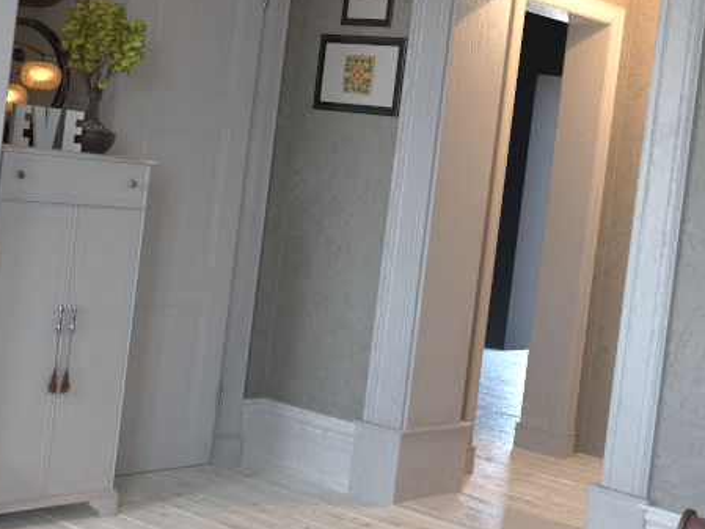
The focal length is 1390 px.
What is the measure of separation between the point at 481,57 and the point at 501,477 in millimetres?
1976

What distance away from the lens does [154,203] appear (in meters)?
5.60

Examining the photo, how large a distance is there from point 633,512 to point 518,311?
6264 mm

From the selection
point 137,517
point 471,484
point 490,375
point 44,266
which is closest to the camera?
point 44,266

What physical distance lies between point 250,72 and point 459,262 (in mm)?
1194

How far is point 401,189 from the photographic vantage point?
5722 mm

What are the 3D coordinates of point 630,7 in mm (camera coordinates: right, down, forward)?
(1433, -1328, 7046)

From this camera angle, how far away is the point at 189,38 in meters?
5.61

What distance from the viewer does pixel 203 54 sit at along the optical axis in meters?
5.68

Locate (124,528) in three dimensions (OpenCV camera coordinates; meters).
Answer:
(-0.79, 0.92, 4.99)

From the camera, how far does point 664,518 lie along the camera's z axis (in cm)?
487

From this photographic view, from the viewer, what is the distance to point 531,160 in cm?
1103

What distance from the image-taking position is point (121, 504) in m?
5.30

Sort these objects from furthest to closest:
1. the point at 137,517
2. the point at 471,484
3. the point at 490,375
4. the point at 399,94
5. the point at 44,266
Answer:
the point at 490,375
the point at 471,484
the point at 399,94
the point at 137,517
the point at 44,266

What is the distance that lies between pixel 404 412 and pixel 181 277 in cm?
107

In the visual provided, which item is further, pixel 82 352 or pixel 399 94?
pixel 399 94

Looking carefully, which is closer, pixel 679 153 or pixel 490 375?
pixel 679 153

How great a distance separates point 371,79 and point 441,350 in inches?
46.6

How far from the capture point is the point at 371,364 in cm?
581

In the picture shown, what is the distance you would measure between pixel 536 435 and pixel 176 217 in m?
2.43

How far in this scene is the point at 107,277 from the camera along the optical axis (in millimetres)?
4981

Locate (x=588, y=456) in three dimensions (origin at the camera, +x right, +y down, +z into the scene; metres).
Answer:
(1.22, 0.99, 7.19)

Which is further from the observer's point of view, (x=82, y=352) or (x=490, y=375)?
(x=490, y=375)
